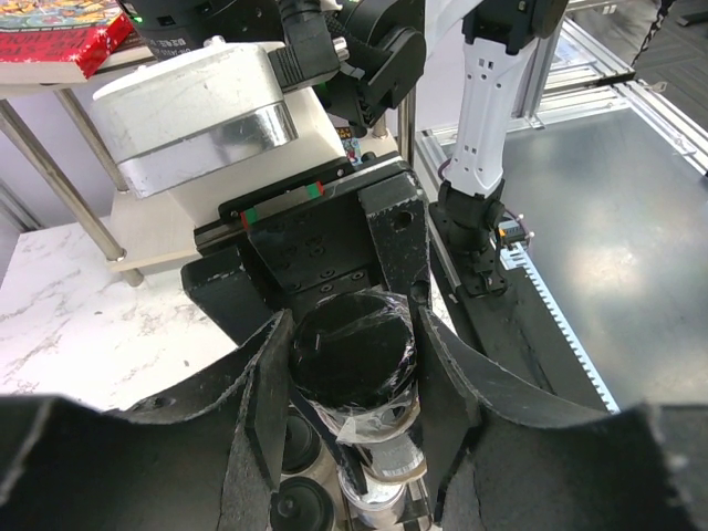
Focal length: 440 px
The spot at (472, 83) is how far from the camera? Answer in a sentence.
Answer:
In this image, the depth of the spot at (472, 83) is roughly 467mm.
How much farther away does the spot at (652, 103) sit than the spot at (290, 282)? Answer in a sentence.
Answer:
The spot at (652, 103) sits deeper in the scene than the spot at (290, 282), by 739mm.
How far is the spot at (469, 90) from where the picture was taken? Answer in a sentence.
Answer:
Measured from the camera, the spot at (469, 90) is 475mm away.
Between the spot at (543, 249) and the spot at (541, 165), how far is it? Answer in a sentence.
Answer:
The vector from the spot at (541, 165) to the spot at (543, 249) has a length of 209mm.
Where along the depth axis is the spot at (238, 419), counting from the camera? Answer in a sentence.
Answer:
The spot at (238, 419) sits 76mm from the camera.
Tell me the distance from the viewpoint to the spot at (541, 165). Answer in a sentence.
Answer:
The image puts the spot at (541, 165) at a depth of 813mm.
